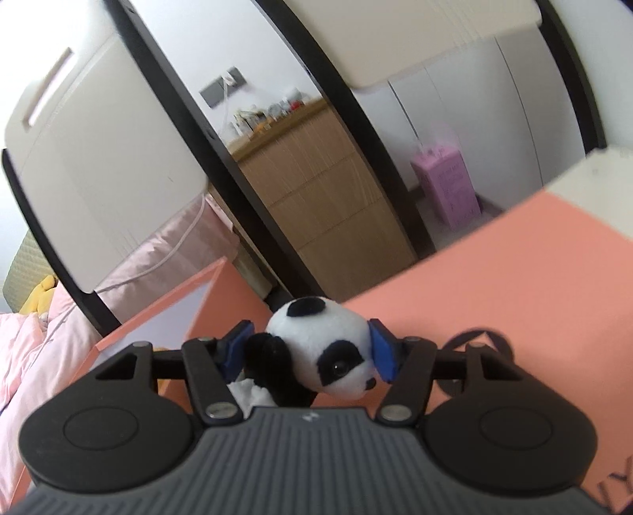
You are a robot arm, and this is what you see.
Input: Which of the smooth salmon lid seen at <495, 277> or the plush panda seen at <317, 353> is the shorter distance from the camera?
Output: The plush panda.
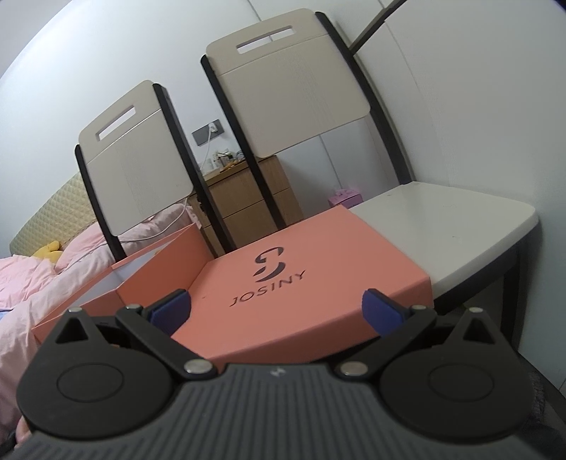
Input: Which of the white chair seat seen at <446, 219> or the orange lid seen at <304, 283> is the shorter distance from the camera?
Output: The orange lid.
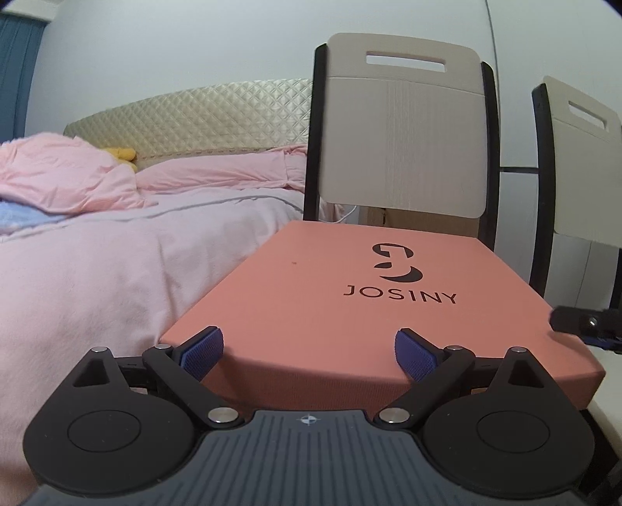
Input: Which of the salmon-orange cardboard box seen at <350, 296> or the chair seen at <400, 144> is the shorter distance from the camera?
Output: The salmon-orange cardboard box.
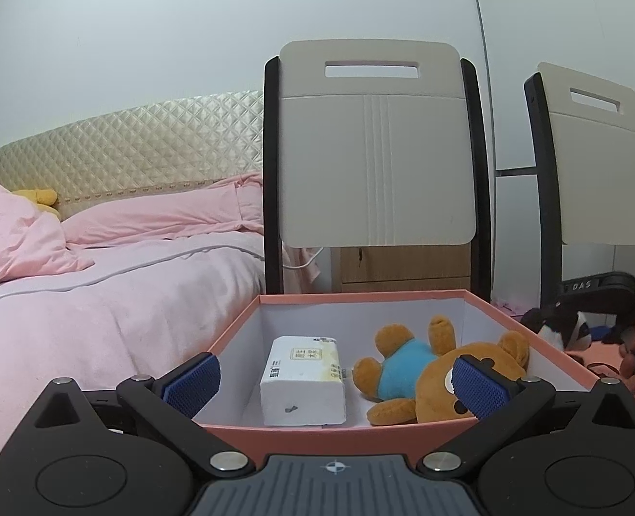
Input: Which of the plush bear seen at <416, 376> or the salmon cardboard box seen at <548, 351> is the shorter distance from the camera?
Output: The salmon cardboard box.
